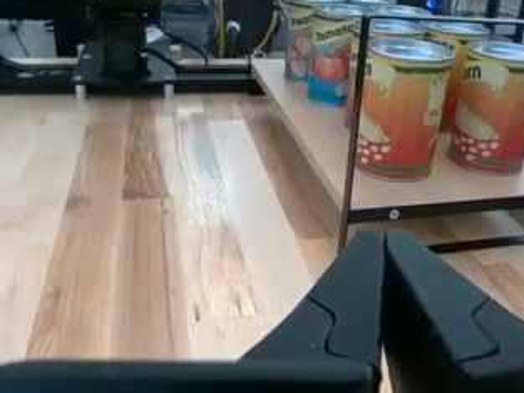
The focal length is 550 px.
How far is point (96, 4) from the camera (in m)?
0.648
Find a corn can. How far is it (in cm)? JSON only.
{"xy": [449, 30], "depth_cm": 49.8}
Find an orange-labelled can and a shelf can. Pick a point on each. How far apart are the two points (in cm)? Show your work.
Orange-labelled can: at (506, 66), depth: about 42.2 cm
Shelf can: at (339, 17), depth: about 56.6 cm
Difference in the image plane: about 14.8 cm
Depth difference = 56.6 - 42.2 = 14.4 cm
Distance = sqrt(difference in the image plane^2 + depth difference^2) = sqrt(14.8^2 + 14.4^2) = 20.6 cm
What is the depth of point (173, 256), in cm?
39.2
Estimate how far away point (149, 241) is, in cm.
40.7
